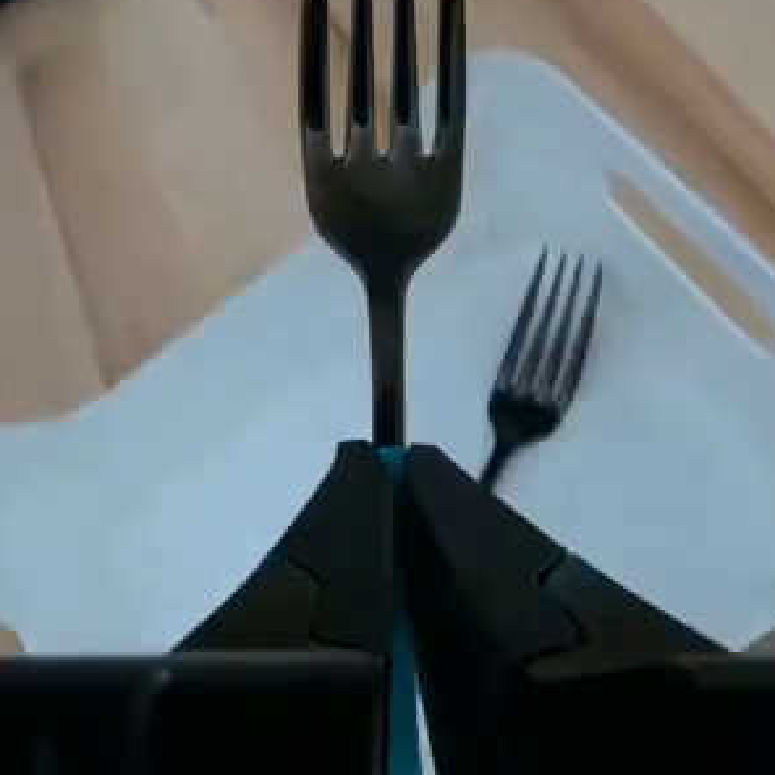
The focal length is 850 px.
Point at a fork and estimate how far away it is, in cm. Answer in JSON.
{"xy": [543, 365], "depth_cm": 25.1}
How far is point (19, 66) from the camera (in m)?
0.393
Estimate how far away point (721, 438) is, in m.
0.229
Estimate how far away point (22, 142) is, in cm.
37.2
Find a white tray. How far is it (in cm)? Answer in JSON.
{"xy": [723, 480], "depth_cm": 22.5}
